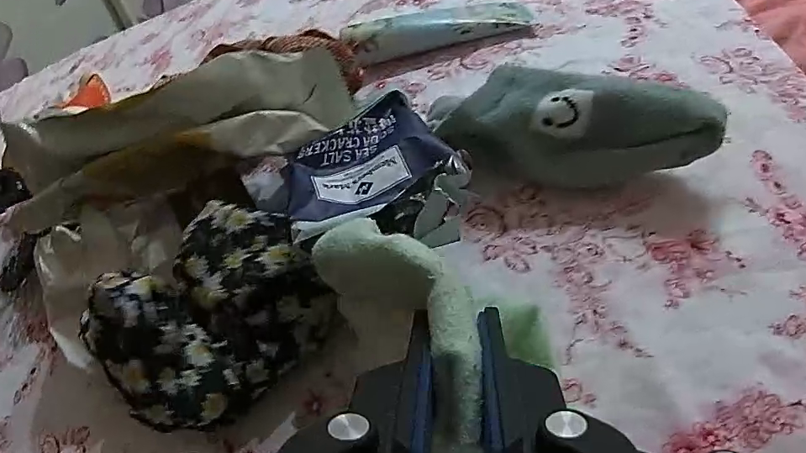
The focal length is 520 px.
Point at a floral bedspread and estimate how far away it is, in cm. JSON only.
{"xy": [754, 240], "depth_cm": 15.5}
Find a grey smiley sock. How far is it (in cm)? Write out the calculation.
Location: (586, 135)
Edges: (571, 189), (584, 73)
Size in the image = √((584 - 571)² + (189 - 73)²) = 117 px
Actual size ≈ 4.1 cm
Distance from the camera = focal length × actual size / size in the image = 520 × 4.1 / 117 = 18.2 cm
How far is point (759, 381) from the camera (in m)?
0.124
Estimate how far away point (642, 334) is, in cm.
14.3
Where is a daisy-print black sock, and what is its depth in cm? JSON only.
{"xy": [216, 316], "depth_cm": 13.2}
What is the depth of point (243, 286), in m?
0.134
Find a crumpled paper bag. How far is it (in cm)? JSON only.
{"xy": [191, 123], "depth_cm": 15.1}
